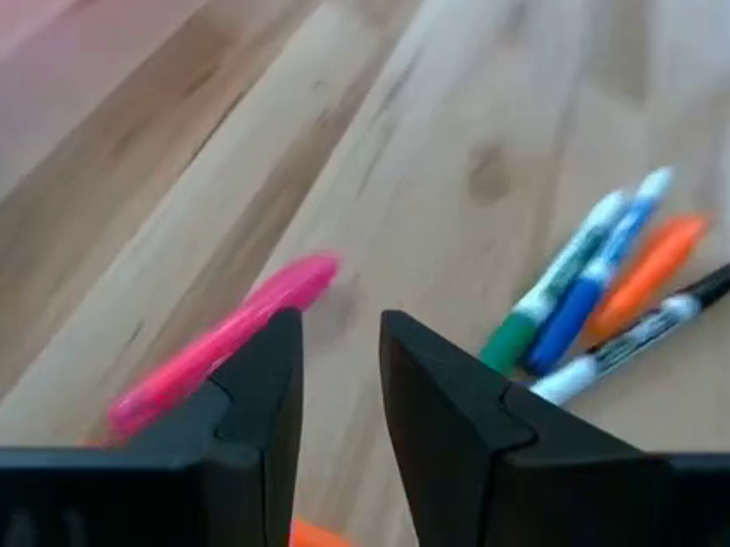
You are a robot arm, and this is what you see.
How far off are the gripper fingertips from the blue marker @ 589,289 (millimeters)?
144mm

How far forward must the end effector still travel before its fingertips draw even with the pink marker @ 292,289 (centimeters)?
7.3cm

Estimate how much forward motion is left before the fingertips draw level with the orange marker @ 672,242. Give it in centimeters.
12.8cm

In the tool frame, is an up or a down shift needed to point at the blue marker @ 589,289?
Down

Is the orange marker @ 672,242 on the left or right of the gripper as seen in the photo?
Right

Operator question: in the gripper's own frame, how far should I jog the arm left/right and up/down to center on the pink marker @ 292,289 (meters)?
Left: 0.013m and down: 0.023m

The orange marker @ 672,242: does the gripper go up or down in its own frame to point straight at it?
Down

